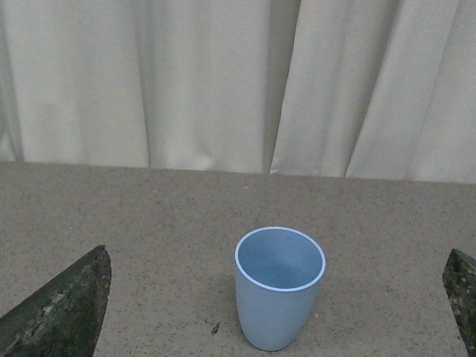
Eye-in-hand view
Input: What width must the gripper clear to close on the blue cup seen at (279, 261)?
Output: 6.9cm
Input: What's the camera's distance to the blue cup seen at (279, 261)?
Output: 39.9cm
